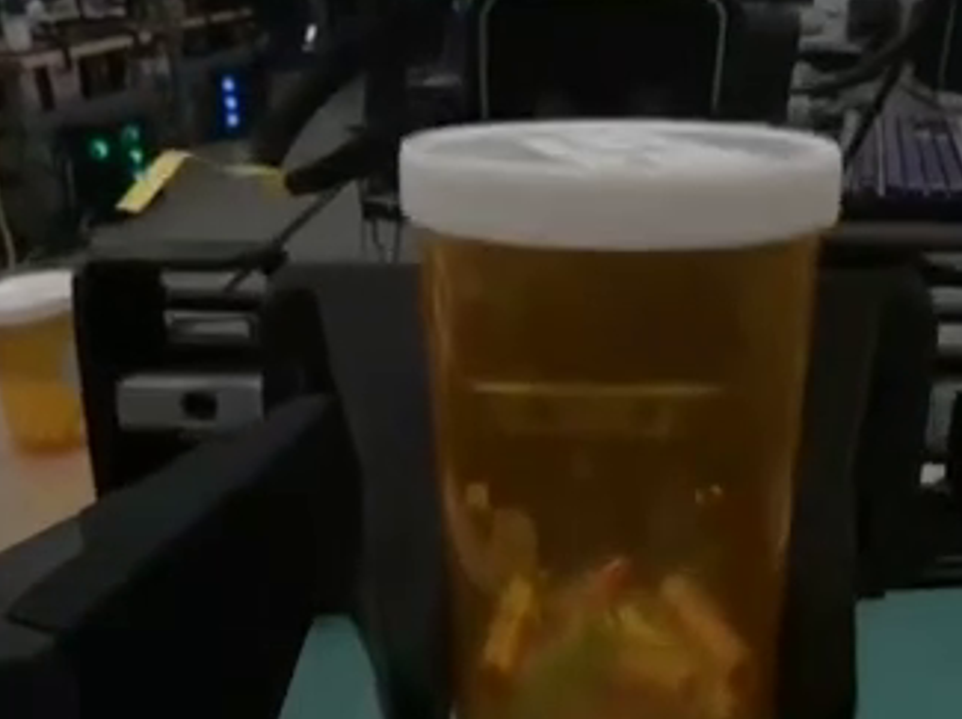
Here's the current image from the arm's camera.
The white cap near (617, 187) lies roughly 38 mm from the fingertips.
